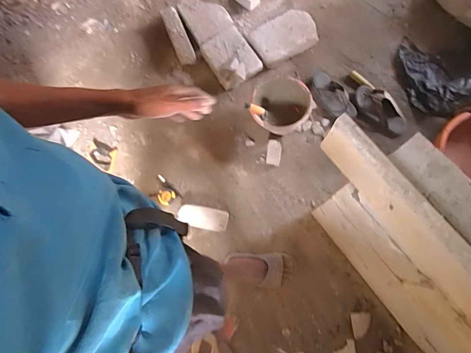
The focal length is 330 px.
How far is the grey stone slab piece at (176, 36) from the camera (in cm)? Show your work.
Opposite edges: (166, 7), (191, 65)
Actual size ≈ 30.9 cm
Apparent size = sqrt((191 - 166)^2 + (65 - 7)^2) = 63 px
Distance from the camera = focal length * actual size / apparent size = 330 * 30.9 / 63 = 161.9 cm
